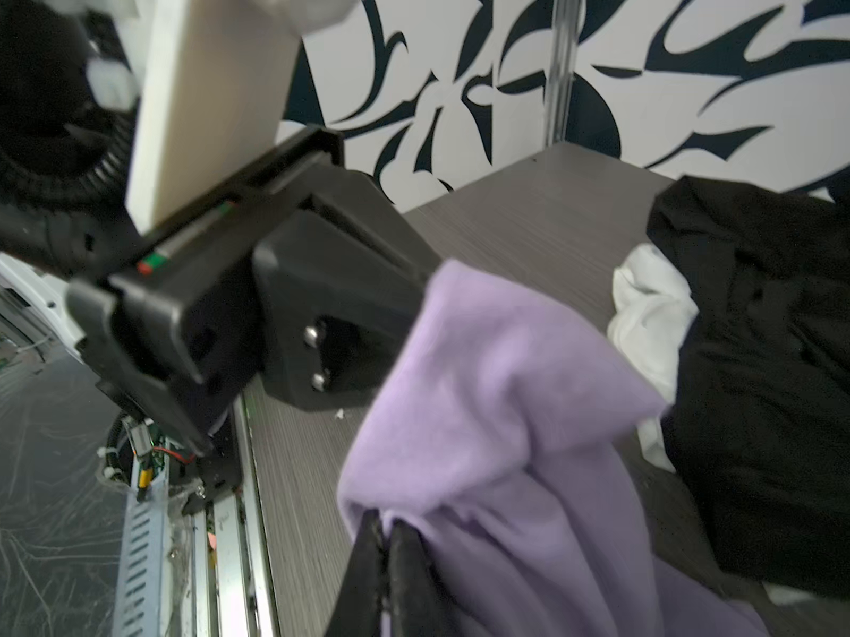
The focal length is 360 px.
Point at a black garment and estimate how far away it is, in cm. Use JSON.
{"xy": [793, 421], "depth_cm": 21.5}
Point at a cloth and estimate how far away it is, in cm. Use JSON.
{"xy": [648, 328], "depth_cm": 33.0}
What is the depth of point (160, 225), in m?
0.087
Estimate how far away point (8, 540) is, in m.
0.363
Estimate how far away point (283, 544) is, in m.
0.313
